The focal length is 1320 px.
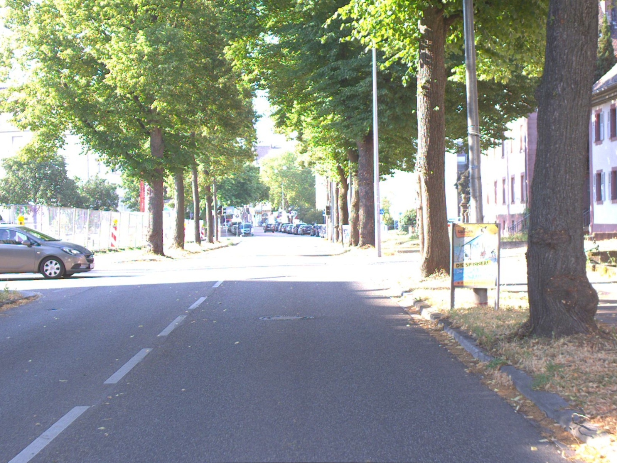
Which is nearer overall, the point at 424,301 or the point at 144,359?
the point at 144,359

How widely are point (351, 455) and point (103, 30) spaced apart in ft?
138

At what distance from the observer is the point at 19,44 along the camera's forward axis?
49595 millimetres

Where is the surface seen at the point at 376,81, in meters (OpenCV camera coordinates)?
(2.40, -5.28, 46.78)

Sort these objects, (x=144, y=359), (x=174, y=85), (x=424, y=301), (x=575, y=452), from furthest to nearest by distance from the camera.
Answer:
(x=174, y=85) → (x=424, y=301) → (x=144, y=359) → (x=575, y=452)

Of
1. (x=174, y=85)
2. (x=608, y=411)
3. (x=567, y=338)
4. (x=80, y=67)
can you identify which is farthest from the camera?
(x=80, y=67)

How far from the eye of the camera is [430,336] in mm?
15827

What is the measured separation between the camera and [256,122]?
78543 millimetres

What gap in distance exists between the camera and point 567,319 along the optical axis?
12.6 metres

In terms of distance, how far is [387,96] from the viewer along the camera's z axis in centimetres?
4407

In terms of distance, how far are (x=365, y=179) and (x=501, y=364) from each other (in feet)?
155

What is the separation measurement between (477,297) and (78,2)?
30.7 metres

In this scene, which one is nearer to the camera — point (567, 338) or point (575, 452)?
point (575, 452)

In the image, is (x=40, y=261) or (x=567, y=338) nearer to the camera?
(x=567, y=338)

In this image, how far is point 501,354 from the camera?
12819 millimetres

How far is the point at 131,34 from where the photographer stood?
4711cm

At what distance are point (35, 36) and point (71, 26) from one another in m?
5.44

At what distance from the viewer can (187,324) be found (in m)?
18.0

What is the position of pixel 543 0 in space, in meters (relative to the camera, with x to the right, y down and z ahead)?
(4.26, -4.16, 23.93)

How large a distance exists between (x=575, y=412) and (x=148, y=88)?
3871cm

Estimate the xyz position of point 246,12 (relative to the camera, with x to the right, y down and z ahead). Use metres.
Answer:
(-2.27, -7.97, 48.41)

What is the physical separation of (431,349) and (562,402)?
4667 millimetres

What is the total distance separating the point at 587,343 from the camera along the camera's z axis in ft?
40.4
